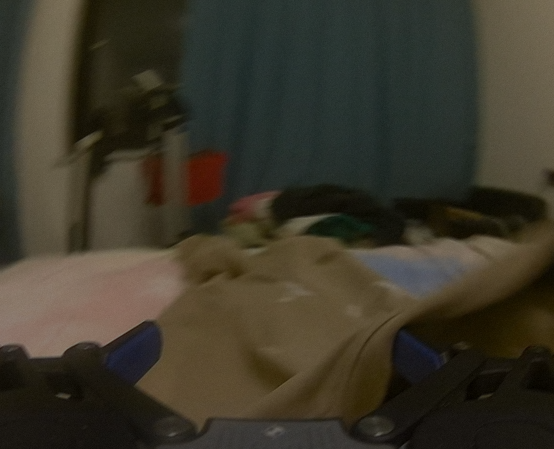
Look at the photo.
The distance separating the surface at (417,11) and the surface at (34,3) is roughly 7.1 feet.
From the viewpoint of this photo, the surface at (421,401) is 0.2 feet away.
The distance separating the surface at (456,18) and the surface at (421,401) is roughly 7.6 feet.
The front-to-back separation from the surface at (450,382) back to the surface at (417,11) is 5.1 feet.
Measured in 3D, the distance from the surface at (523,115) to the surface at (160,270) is 6.2 feet.
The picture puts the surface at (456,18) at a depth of 5.4 feet.
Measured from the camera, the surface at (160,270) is 1.8 feet away.
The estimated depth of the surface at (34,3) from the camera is 4.2 feet.
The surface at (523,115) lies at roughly 4.8 feet from the camera.
